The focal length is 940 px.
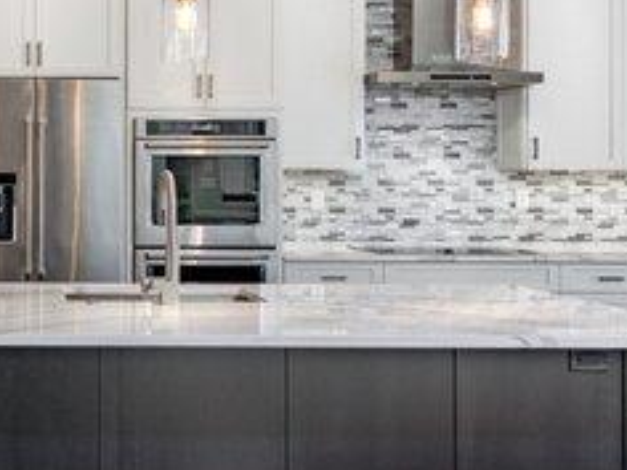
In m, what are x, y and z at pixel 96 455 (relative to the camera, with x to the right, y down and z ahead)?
(-0.61, 0.62, 2.63)

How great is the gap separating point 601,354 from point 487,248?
99.5 inches

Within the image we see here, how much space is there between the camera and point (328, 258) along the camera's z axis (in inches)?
189

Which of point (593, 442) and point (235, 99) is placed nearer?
point (593, 442)

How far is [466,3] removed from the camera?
2.91 meters

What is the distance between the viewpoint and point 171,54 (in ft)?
9.31

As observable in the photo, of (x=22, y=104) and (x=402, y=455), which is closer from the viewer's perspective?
(x=402, y=455)

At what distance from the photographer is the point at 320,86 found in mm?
4962

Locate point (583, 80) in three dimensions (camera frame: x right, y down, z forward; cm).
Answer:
(140, -83, 527)

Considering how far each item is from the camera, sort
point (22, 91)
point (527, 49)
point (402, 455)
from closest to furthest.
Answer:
point (402, 455) < point (22, 91) < point (527, 49)

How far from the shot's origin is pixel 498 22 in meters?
2.91

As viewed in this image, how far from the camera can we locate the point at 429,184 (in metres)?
5.51

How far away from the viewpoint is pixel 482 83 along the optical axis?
509cm

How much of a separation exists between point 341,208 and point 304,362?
275 cm

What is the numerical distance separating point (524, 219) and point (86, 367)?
3.55 m

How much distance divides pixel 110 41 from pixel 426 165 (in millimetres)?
1983

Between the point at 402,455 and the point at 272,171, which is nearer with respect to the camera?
the point at 402,455

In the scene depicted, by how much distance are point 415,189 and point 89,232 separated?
6.46 ft

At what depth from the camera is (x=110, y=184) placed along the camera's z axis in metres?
4.46

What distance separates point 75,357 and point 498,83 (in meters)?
3.20

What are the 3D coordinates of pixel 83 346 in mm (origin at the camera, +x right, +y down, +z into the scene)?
(-626, 307, 2534)

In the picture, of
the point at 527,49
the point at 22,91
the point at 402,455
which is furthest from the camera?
the point at 527,49

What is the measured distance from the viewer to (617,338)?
2580 millimetres
